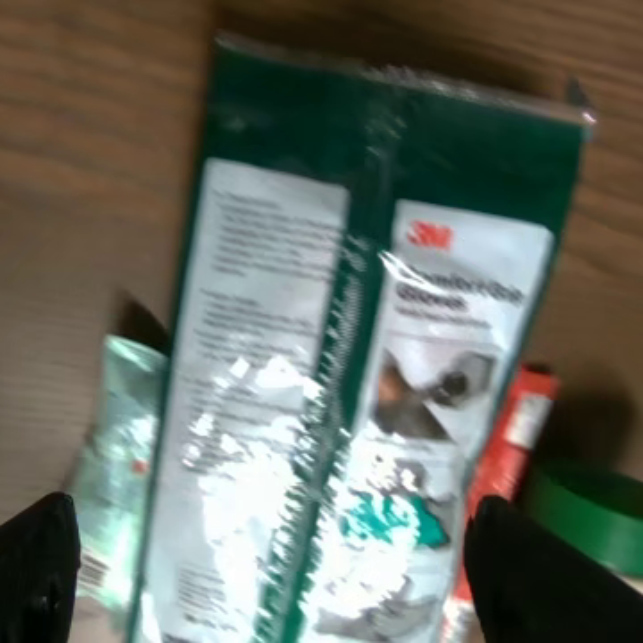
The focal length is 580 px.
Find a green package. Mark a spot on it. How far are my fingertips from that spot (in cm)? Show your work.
Where the fingertips would meet: pixel (262, 527), depth: about 9.5 cm
Green package: pixel (384, 177), depth: about 20.7 cm
Ahead = object depth - fingertip depth = 20.7 - 9.5 = 11.2 cm
Right of the fingertips: about 4.2 cm
Down from the fingertips: about -8.5 cm
Distance = sqrt(ahead^2 + right^2 + down^2) = sqrt(11.2^2 + 4.2^2 + (-8.5)^2) = 14.7 cm
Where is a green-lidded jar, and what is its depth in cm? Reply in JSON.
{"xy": [624, 524], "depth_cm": 22.9}
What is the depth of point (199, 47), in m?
0.23
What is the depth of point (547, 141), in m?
0.21
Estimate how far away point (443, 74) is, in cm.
24.1
